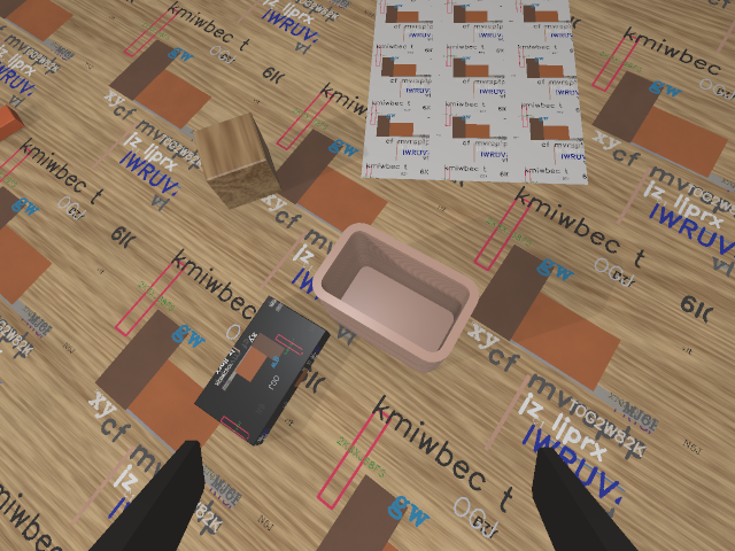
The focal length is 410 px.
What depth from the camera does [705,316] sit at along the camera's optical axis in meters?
0.331

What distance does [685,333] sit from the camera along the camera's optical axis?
327mm

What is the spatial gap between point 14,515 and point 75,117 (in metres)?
0.379

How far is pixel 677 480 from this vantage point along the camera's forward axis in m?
0.296

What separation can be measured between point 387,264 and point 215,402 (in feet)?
0.561

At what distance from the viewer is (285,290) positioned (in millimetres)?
360

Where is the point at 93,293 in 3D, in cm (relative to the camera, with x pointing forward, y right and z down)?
(37.1, -25.1, 1.6)

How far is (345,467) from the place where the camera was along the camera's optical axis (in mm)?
312

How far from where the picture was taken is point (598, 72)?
0.412 m

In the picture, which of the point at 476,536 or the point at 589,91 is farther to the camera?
the point at 589,91

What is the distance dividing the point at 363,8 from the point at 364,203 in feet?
0.811

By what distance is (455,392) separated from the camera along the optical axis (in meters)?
0.325

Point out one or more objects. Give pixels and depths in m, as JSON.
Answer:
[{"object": "bin", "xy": [395, 296], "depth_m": 0.349}, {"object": "box", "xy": [262, 371], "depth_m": 0.318}, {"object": "cube", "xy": [237, 161], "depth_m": 0.343}, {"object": "block", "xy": [9, 122], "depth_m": 0.425}]

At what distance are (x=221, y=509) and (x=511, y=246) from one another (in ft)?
1.044

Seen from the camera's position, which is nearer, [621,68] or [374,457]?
[374,457]

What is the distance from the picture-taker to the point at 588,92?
405mm

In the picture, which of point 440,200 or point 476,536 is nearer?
point 476,536

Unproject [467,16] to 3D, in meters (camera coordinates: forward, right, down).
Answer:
(0.446, 0.110, -0.284)
